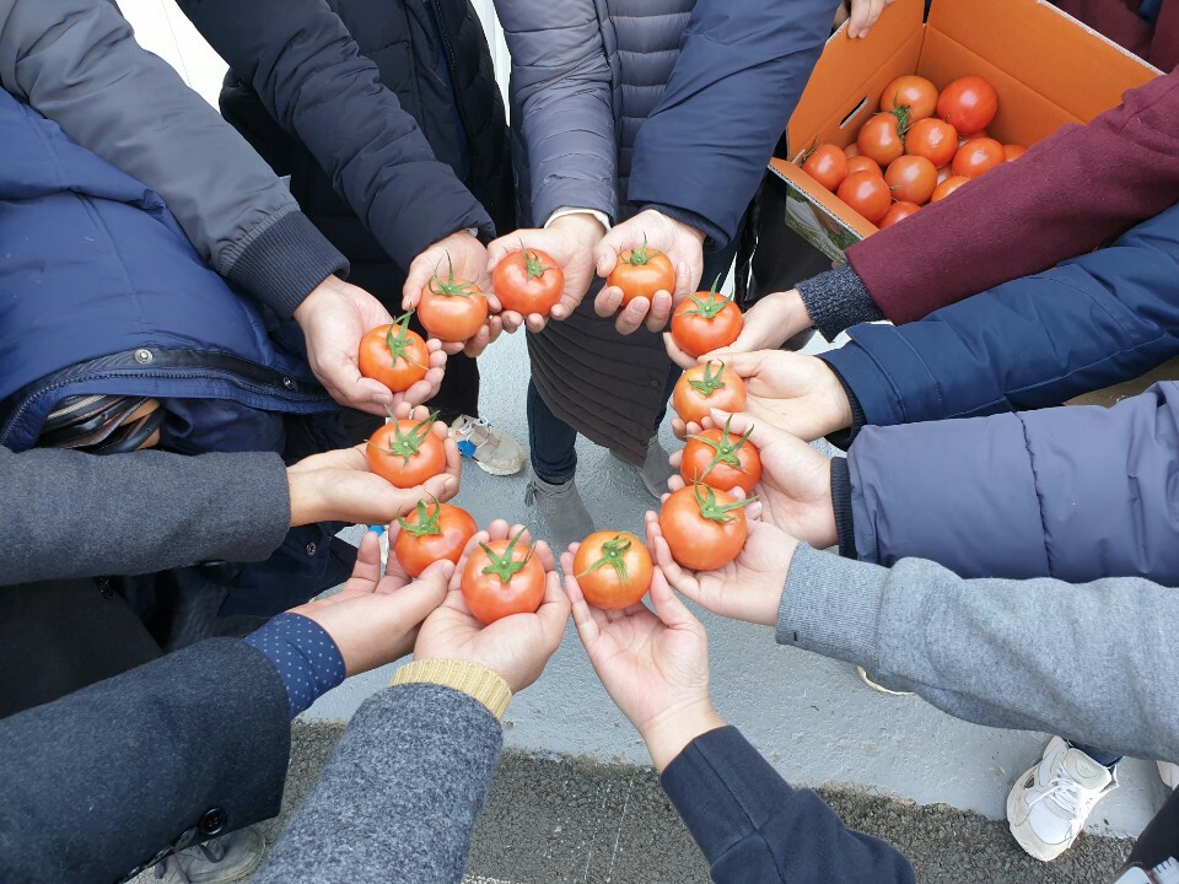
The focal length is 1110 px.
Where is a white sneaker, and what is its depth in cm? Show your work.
Position in the image: (1056, 799)
Endpoints: (1023, 849), (1087, 755)
Span in pixels = √((1087 - 1023)² + (849 - 755)²) = 114 px
Actual span ≈ 20.0 cm
Distance from the camera = focal length × actual span / span in pixels = 1110 × 20.0 / 114 = 194.7 cm
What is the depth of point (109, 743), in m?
1.209
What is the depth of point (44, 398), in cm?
135.8
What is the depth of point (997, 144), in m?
2.522
